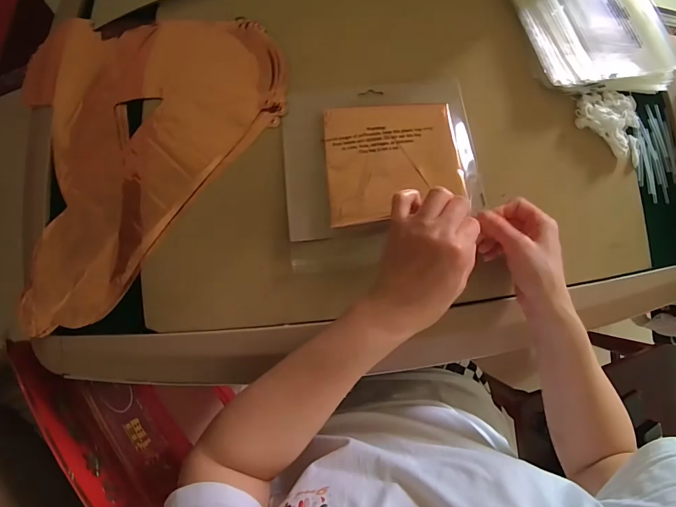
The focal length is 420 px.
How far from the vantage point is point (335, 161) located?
417 millimetres

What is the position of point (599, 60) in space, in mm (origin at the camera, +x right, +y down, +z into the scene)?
(323, -243, 417)

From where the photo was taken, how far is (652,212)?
1.427ft

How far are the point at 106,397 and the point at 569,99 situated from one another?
2.629ft

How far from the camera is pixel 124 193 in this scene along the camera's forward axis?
0.424m

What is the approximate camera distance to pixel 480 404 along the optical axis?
1.643 ft

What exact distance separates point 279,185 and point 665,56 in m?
0.558

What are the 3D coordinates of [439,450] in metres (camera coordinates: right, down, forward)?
(0.086, 0.180, 0.346)

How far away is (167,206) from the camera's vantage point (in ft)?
1.386

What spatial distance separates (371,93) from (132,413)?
64.0 cm

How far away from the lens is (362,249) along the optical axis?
40.8 centimetres

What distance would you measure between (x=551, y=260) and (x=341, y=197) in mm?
207

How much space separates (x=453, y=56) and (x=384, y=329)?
320 millimetres

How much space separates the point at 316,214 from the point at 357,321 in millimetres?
130

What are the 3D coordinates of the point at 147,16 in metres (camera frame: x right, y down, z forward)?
(-0.258, -0.295, 0.442)

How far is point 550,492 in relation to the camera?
26.1 centimetres

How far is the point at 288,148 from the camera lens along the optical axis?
0.425 m

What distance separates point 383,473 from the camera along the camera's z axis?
307mm
